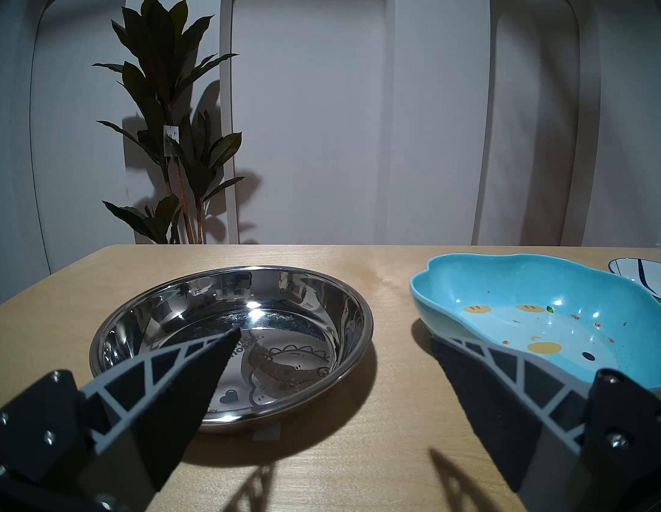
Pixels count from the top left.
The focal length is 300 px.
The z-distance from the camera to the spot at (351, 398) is 0.191 meters.
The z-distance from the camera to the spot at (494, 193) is 1.696 meters.
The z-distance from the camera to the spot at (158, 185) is 1.395 meters.
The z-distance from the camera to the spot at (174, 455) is 0.073 meters.
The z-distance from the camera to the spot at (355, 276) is 0.388 meters.
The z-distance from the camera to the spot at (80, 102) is 1.383 meters.
